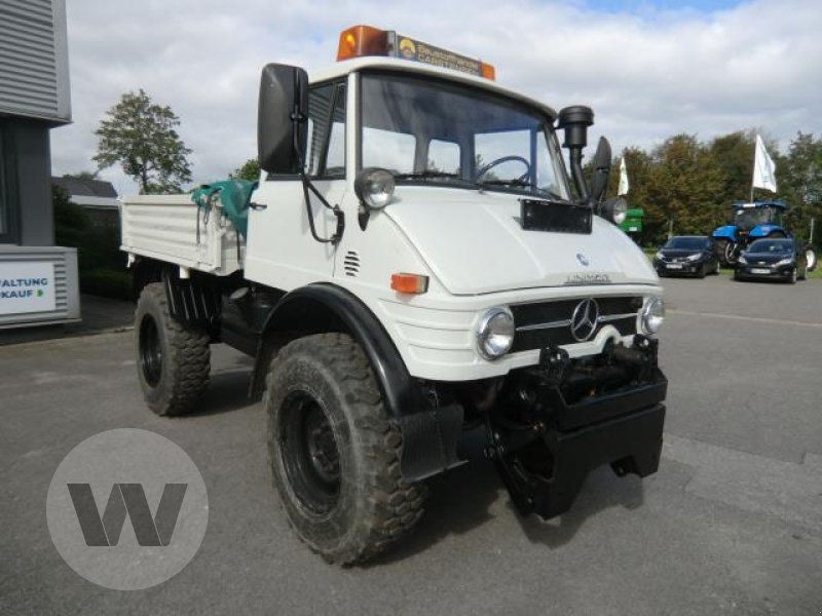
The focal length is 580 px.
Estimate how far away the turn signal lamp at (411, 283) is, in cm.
242.2
